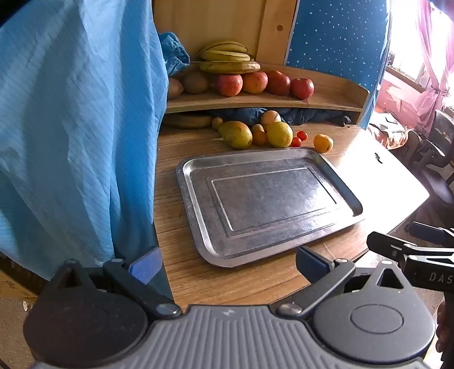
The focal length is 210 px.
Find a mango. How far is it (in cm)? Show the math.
Location: (236, 134)
Edges: (220, 135), (251, 135)
Size in pixels = 251 - 220 = 31 px
Actual size: about 5.9 cm
Depth = focal length * actual size / size in pixels = 210 * 5.9 / 31 = 40.0 cm
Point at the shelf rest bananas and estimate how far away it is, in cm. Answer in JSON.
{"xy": [227, 58], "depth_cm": 37.5}
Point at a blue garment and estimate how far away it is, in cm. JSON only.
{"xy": [74, 128], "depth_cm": 14.3}
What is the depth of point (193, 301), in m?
0.204
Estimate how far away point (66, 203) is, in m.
0.173
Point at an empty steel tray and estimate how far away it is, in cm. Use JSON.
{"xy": [199, 204], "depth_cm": 29.7}
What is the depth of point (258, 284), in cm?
22.7
